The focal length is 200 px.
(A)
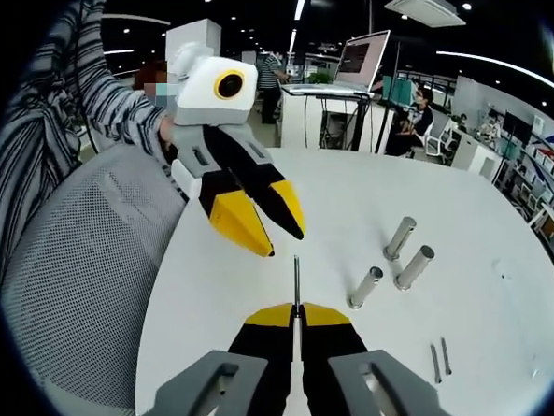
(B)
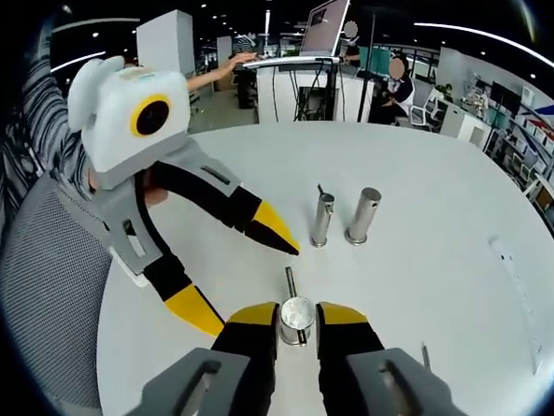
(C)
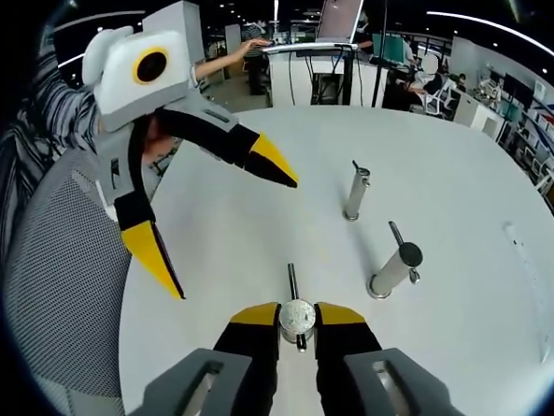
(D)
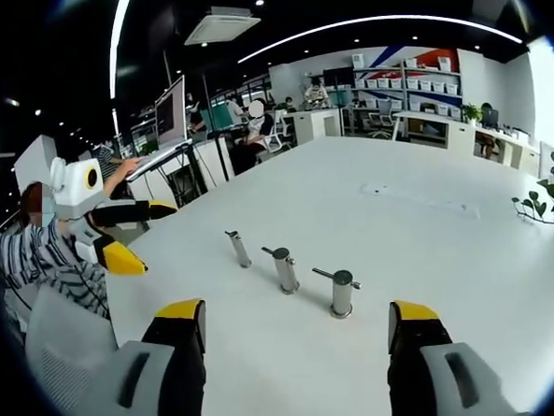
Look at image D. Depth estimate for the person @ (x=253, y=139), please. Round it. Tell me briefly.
Roughly 239 cm.
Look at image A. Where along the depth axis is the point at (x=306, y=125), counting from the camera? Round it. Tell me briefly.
Around 194 cm.
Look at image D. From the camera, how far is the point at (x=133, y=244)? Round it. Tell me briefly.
Around 43 cm.
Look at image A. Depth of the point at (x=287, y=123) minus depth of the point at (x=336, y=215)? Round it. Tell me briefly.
About 163 cm further away.
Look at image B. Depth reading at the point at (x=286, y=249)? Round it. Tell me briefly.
15 cm.
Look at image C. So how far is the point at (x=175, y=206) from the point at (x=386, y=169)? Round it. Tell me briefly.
It comes to 31 cm.
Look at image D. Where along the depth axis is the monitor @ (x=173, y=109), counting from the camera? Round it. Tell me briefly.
About 61 cm from the camera.
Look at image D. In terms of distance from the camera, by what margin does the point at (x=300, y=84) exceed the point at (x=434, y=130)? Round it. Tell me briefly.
Around 209 cm, I think.
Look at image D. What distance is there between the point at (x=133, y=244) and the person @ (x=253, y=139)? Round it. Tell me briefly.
Straight line: 219 cm.
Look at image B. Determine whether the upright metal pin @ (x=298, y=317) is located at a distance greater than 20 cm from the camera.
Nope
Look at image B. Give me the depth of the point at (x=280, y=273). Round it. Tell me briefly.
Maybe 18 cm.
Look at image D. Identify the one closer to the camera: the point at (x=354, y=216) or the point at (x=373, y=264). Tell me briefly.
The point at (x=373, y=264) sits closer.
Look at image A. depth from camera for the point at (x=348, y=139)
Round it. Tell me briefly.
Its depth is about 197 cm.
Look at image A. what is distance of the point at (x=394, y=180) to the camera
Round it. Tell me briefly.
Looks like 41 cm.
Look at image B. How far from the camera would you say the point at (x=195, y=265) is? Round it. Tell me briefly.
The camera is 19 cm from the point at (x=195, y=265).
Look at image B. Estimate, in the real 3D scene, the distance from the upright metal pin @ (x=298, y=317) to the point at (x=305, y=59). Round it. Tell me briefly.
Best guess: 55 cm.
